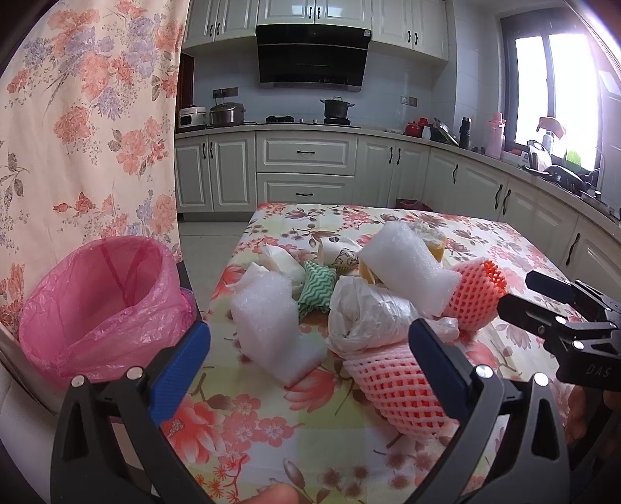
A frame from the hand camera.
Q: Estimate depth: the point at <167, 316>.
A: 0.6 ft
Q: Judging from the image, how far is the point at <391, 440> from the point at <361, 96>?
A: 7.8 ft
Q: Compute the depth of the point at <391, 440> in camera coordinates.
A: 0.5 ft
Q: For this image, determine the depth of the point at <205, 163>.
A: 5.4 ft
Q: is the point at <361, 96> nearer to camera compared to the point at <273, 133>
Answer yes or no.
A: no
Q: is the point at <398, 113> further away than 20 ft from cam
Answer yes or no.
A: no
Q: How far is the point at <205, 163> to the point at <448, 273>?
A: 6.2 ft
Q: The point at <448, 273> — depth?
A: 0.7 ft
